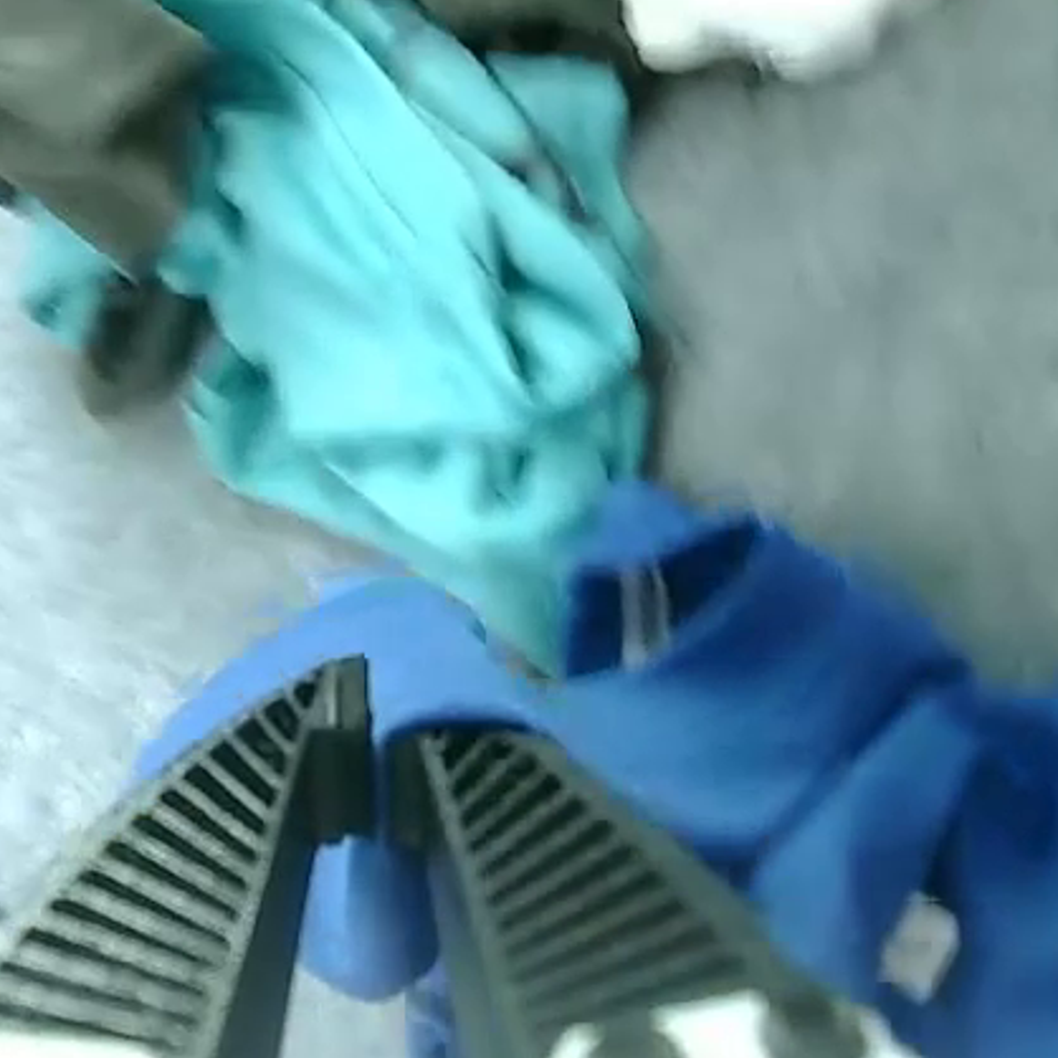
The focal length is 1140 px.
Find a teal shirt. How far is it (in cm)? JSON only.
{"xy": [408, 236], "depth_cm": 27.2}
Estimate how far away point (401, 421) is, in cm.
27.0
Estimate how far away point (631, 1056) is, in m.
0.074
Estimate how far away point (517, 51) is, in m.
0.299
